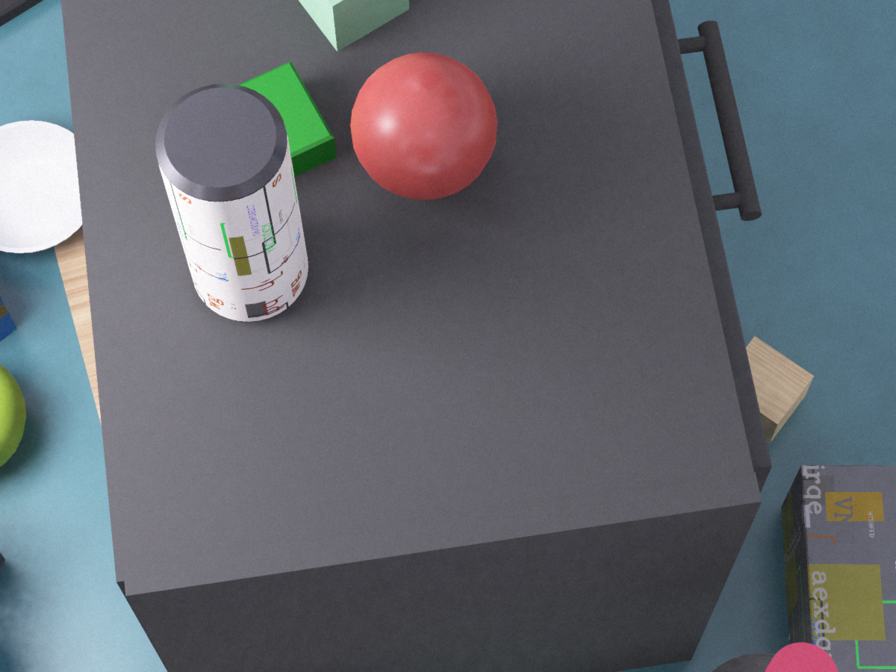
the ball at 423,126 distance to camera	916 millimeters.
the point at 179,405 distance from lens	935 millimeters.
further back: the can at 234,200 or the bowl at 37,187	The bowl.
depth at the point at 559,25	1007 millimeters.
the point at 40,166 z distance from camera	1309 millimeters.
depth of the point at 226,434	929 millimeters.
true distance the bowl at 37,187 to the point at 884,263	528 millimeters.
